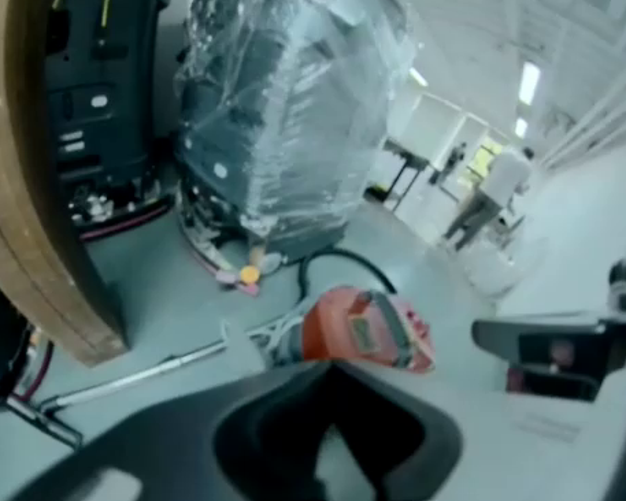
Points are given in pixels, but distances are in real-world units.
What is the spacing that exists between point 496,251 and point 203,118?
111.16 inches

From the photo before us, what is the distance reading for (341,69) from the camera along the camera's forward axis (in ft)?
1.338

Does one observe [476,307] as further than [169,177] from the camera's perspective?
Yes

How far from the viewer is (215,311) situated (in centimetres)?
66.0

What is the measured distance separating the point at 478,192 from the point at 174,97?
3128mm

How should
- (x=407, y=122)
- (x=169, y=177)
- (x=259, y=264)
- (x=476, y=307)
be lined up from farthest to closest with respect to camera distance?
(x=407, y=122), (x=476, y=307), (x=169, y=177), (x=259, y=264)

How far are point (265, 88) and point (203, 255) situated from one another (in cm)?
57.3

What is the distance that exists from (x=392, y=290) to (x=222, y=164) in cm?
94.9

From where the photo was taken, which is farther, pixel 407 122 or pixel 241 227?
pixel 407 122

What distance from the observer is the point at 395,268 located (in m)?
1.228

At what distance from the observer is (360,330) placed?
0.962 ft

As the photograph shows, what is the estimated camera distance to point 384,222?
1.658 m

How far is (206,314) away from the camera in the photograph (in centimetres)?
63.9

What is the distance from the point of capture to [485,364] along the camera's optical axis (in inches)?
36.13

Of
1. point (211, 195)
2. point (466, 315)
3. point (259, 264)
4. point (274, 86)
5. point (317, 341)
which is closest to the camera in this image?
point (317, 341)

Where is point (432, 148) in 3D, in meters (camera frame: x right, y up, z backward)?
(3.348, 2.964, -5.047)

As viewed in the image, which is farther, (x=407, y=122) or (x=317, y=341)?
(x=407, y=122)

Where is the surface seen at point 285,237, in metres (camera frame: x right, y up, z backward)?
(-0.100, 0.048, -0.750)

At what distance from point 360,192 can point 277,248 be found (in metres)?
0.477

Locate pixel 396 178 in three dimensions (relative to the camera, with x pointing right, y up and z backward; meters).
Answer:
(0.762, 0.672, -1.768)

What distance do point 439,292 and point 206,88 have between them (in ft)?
5.289

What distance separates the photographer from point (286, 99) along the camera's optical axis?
0.414 m

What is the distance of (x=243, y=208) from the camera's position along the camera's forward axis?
614mm
